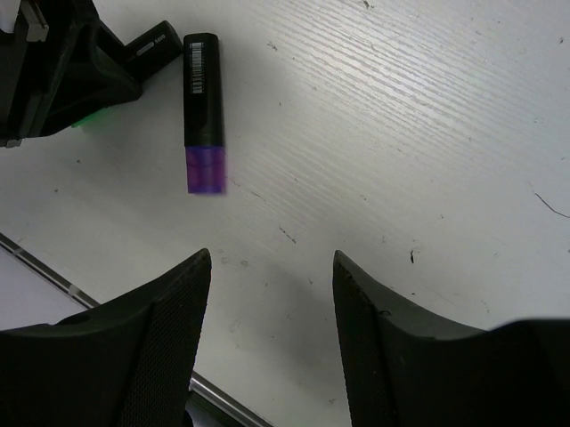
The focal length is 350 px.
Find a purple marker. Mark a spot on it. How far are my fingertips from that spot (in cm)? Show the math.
Where the fingertips would meet: at (270, 257), depth ~ 14.9 cm
Purple marker: at (202, 75), depth ~ 22.7 cm
Forward = object depth - fingertip depth = 22.7 - 14.9 = 7.8 cm
Right of the fingertips ~ -4.8 cm
Down from the fingertips ~ -11.1 cm
Total distance = sqrt(forward**2 + right**2 + down**2) = sqrt(7.8**2 + (-4.8)**2 + (-11.1)**2) = 14.4 cm
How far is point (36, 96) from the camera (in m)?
0.164
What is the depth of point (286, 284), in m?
0.254
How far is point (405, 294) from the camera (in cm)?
23.5
